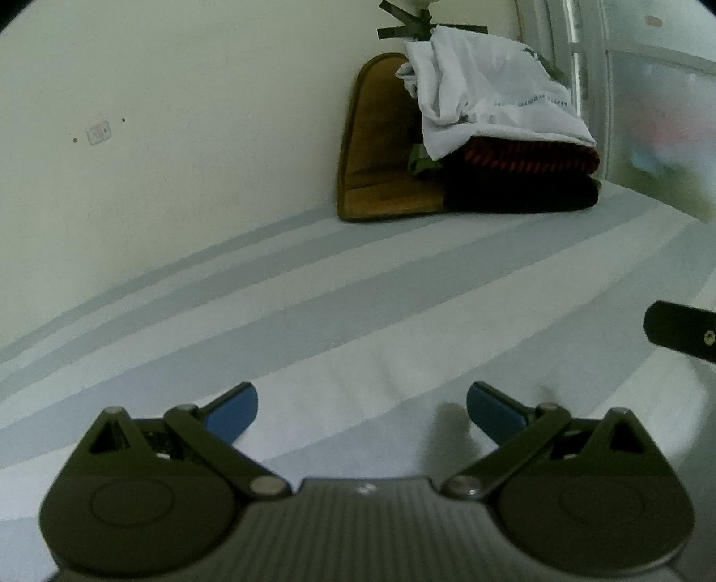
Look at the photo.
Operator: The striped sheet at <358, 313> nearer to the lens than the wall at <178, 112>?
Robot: Yes.
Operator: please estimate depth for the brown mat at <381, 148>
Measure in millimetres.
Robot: About 434 mm.
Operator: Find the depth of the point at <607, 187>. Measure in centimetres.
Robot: I'd say 38.2 cm.
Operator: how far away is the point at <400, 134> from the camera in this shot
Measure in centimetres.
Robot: 42.4 cm or so.
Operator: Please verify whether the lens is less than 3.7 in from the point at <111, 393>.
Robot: No.
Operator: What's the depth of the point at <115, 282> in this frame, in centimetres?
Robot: I'd estimate 38.3 cm.
